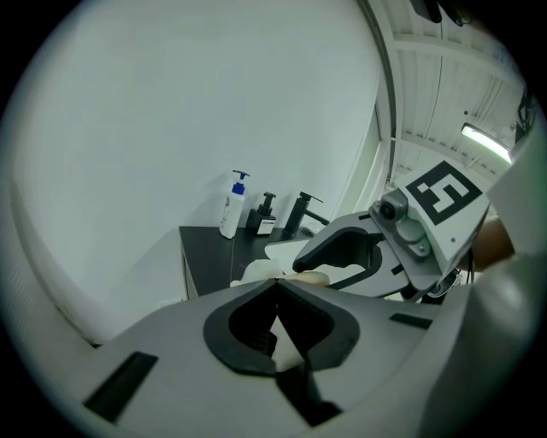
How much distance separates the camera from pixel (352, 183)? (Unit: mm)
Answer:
It's roughly 1636 mm from the lens.
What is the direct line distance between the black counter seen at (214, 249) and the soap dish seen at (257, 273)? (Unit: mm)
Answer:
About 140 mm.
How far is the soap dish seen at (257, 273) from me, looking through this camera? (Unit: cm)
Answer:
Estimated at 17.6 cm.
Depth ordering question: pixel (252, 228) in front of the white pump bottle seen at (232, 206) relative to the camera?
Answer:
No.
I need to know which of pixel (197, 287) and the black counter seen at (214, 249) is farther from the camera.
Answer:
It's the black counter seen at (214, 249).
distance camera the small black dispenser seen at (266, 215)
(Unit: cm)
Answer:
Roughly 41.3 cm from the viewpoint.
